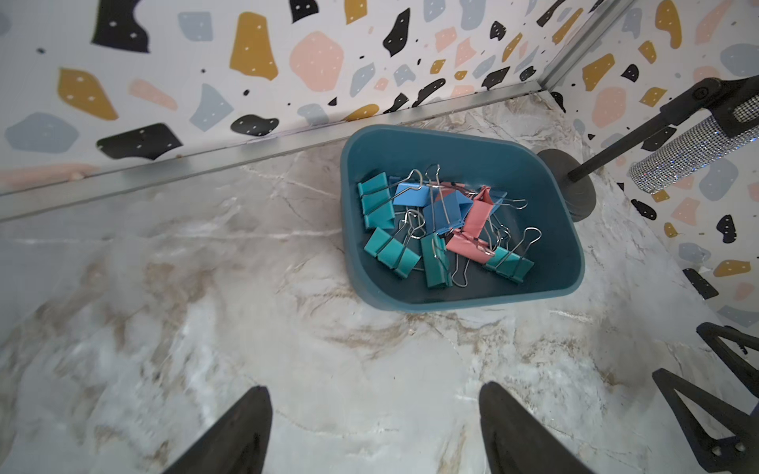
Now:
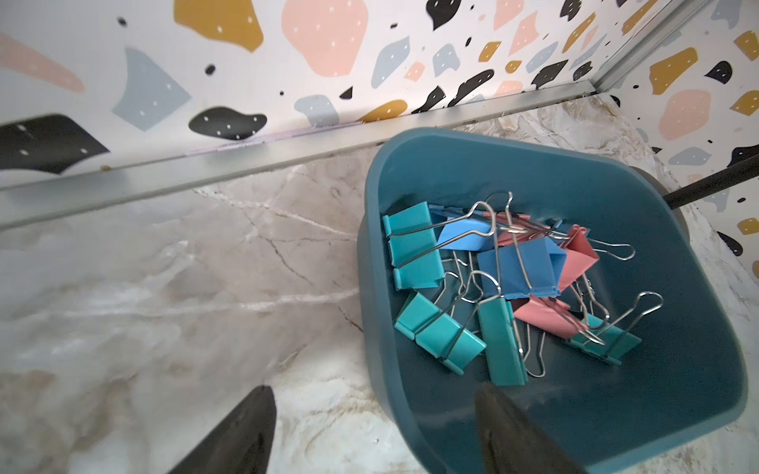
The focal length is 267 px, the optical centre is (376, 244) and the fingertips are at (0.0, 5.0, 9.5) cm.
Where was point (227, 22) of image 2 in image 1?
[258, 65]
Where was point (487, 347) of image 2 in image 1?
[423, 262]
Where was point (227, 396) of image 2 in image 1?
[265, 282]
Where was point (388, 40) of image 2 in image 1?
[359, 66]
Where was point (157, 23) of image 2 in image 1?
[220, 70]
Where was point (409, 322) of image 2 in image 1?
[373, 246]
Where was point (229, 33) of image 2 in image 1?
[258, 71]
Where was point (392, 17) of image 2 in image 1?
[360, 52]
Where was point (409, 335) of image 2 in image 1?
[373, 254]
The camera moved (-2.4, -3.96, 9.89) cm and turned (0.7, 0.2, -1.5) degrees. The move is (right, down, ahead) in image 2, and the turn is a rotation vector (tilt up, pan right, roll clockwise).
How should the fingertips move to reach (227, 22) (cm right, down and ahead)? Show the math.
In image 1: (258, 65)
Lens distortion: small, but non-square pixels can throw off triangulation
Estimated depth ≈ 13.9 cm
Right of the camera ≈ -7.7 cm
Down from the camera ≈ -10.9 cm
From the fingertips = (right, down, depth) - fingertips = (-7.7, -10.9, 13.9) - (0.0, 5.0, 9.5) = (-7.7, -15.9, 4.4) cm
Would closing now pinch that exact spot? no
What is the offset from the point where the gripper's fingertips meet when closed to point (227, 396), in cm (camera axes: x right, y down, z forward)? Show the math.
In image 1: (265, 282)
Lens distortion: small
Corrected for the turn = (265, 282) rotated by (-0.7, -0.2, 1.5) degrees = (263, 282)
Parallax in y = 282 - 396 = -114 px
Pixels from centre = 282 - 244 = 38 px
Depth = (focal length * move down - pixels from centre * move ahead) / parallax = (267 * (-3.96) - 38 * 9.89) / (-114) = (-1057.32 - 375.82) / (-114) = -1433.14 / (-114) = 12.6 cm
Right of the camera ≈ -7.0 cm
Down from the camera ≈ 6.7 cm
From the fingertips = (right, down, depth) - fingertips = (-7.0, 6.7, 12.6) - (0.0, 5.0, 9.5) = (-7.0, 1.7, 3.1) cm
Would closing now pinch that exact spot? no
